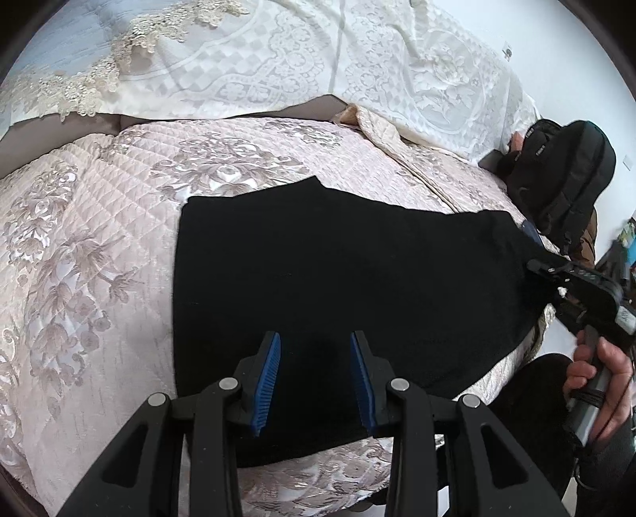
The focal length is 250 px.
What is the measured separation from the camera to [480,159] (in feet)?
2.371

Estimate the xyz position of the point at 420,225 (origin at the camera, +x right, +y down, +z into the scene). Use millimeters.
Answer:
(118, -53, 248)

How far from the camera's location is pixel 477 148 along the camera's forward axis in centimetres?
68.9

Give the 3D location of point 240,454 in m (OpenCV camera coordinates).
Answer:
(-0.038, 0.094, 0.097)

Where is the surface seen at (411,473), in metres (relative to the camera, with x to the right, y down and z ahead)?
(0.023, 0.048, 0.041)

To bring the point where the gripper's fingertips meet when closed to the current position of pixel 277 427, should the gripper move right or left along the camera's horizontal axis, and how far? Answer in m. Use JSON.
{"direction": "left", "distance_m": 0.019}

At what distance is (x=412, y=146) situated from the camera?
609mm

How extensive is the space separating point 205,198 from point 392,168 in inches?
12.41

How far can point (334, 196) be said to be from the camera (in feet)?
0.768

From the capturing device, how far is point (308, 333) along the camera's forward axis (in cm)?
14.7

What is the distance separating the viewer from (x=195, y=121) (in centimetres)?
37.0

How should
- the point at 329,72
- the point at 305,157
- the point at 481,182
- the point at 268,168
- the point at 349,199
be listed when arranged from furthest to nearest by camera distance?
the point at 481,182 > the point at 329,72 > the point at 305,157 > the point at 268,168 > the point at 349,199

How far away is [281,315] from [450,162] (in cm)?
70.9

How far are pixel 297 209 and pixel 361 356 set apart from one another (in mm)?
153

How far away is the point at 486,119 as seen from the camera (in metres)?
0.620

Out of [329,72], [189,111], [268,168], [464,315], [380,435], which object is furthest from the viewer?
[329,72]

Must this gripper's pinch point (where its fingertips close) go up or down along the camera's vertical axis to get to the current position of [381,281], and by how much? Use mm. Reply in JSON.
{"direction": "up", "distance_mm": 29}

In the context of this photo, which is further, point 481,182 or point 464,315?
point 481,182

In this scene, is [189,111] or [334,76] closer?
[189,111]

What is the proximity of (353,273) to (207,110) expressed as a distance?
1.449 ft

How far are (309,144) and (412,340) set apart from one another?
1.102ft

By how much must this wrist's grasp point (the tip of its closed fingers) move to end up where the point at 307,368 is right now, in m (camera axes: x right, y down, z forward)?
(-0.003, 0.020, 0.004)

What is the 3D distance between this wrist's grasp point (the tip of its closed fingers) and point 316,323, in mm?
22

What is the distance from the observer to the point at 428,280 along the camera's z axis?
0.655 ft

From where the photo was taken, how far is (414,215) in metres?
0.258

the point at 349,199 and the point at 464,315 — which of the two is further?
the point at 349,199

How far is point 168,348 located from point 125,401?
0.045 meters
